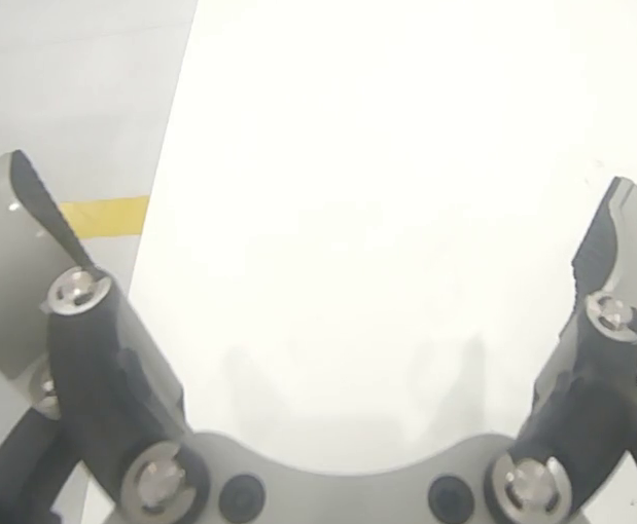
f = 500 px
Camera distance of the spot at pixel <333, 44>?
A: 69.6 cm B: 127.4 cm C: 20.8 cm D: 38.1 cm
D
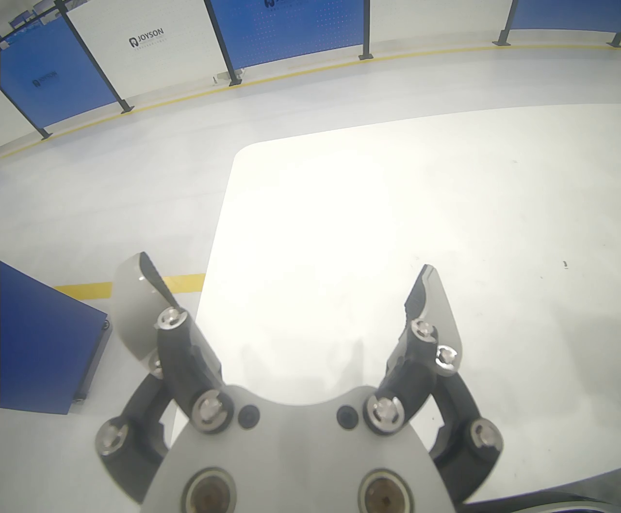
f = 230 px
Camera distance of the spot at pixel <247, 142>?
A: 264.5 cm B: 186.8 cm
B
